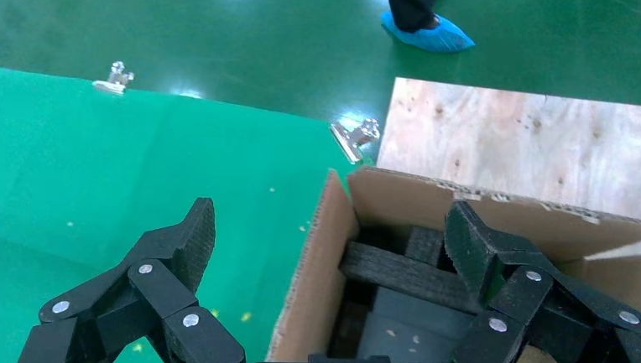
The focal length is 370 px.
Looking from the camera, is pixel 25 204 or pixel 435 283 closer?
pixel 435 283

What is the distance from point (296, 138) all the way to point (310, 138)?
0.023 metres

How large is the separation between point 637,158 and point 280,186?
19.53 inches

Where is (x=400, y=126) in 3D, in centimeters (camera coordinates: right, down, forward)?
(12.5, -8.7, 58.3)

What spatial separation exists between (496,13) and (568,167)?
449 mm

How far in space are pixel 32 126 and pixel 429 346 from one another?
0.808m

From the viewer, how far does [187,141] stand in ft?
1.998

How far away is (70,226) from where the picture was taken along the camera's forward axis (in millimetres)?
616

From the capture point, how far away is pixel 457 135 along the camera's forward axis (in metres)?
0.564

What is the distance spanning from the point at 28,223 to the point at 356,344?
1.994ft

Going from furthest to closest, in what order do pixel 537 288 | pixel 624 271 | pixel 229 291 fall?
pixel 229 291 → pixel 624 271 → pixel 537 288

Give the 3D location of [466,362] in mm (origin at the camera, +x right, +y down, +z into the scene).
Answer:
(29, 36, 72)

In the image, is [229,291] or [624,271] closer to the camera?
[624,271]

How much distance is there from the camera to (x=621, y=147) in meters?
0.517

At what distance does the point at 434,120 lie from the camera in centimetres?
57.8

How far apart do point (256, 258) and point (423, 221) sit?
0.807 ft

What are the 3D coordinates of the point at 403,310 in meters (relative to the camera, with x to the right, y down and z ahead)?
(0.116, 0.181, 0.510)

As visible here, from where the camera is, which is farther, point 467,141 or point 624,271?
point 467,141

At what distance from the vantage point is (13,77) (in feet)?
2.395

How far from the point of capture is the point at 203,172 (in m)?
0.588

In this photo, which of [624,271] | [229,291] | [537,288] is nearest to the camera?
[537,288]

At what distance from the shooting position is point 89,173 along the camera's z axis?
63.4cm

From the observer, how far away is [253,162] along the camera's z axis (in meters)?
0.575
